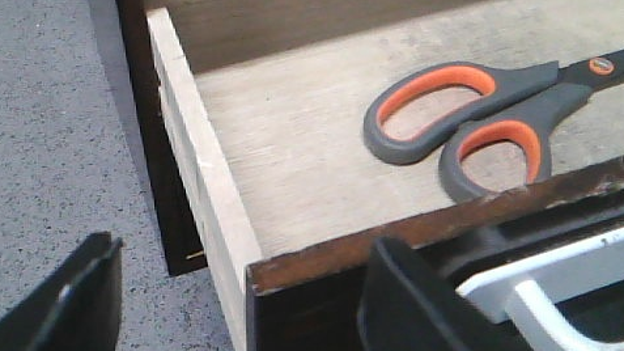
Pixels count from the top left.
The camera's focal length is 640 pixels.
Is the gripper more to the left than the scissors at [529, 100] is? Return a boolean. true
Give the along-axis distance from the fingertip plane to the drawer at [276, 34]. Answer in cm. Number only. 23.9
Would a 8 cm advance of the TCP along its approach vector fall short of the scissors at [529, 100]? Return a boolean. true
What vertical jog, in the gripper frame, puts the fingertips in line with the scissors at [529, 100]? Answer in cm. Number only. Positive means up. -3.2
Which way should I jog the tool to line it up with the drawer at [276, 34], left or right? right
